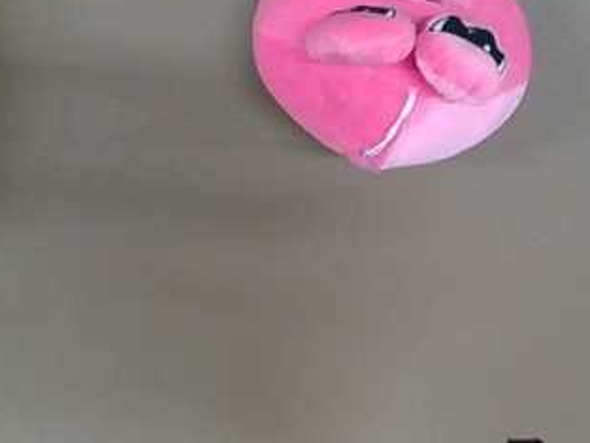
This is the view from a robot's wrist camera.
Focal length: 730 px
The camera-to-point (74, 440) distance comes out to 72 centimetres.
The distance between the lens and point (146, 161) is 62 centimetres.
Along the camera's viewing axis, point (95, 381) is 70 centimetres out.
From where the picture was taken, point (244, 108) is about 59 centimetres away.
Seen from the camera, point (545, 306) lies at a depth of 62 centimetres.
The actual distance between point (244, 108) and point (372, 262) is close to 17 centimetres.
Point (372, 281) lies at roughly 63 centimetres from the camera.
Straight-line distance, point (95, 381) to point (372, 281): 28 centimetres.
